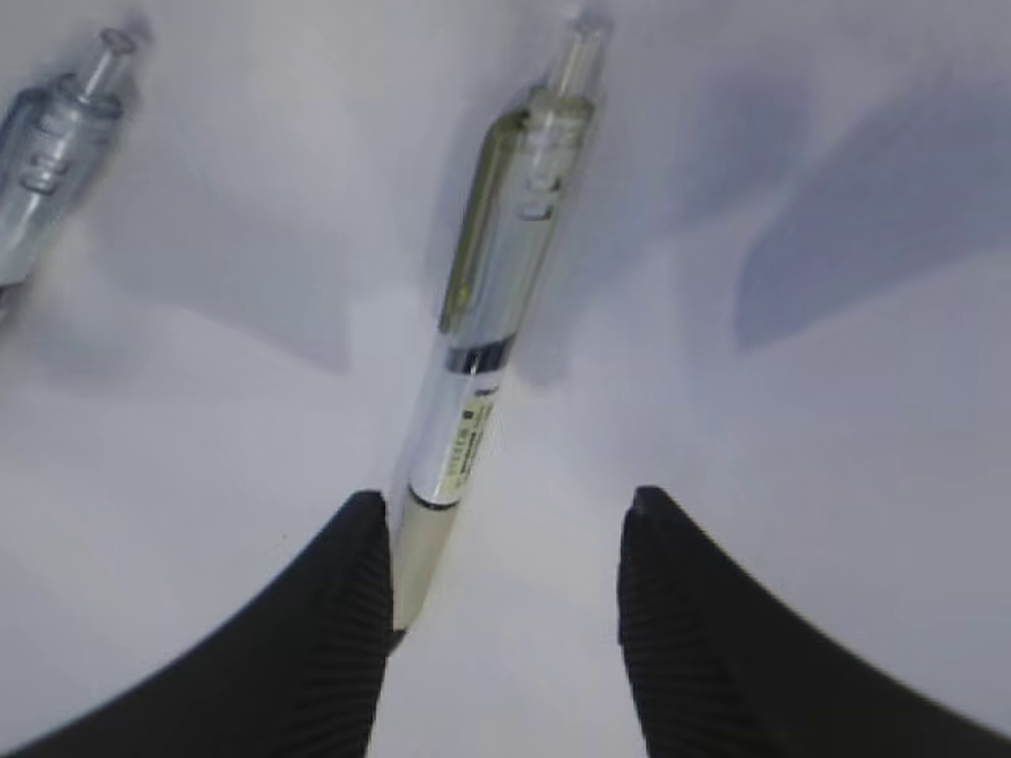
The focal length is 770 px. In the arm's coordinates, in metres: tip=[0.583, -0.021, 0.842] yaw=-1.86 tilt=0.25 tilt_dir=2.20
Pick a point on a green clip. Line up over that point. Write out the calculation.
Green clip: at (479, 217)
Where the gripper would land: (529, 361)
Offset right in the image ≈ -0.009 m
Offset up in the image ≈ 0.032 m
Image right, in the arm's axes = (cos(yaw), sin(yaw)) = (cos(-1.86), sin(-1.86)) = (-0.285, -0.958)
Image up, in the arm's axes = (-sin(yaw), cos(yaw)) = (0.958, -0.285)
Move = offset right × image right + offset up × image up = -0.009 × (-0.285, -0.958) + 0.032 × (0.958, -0.285) = (0.033, 0.000) m
Goal = tip + move = (0.583, -0.021) + (0.033, 0.000) = (0.616, -0.021) m
Distance to move = √(0.033² + 0.000²) = 0.033 m
Already lined up (within 0.02 m)? 0.033 ≥ 0.02, so no
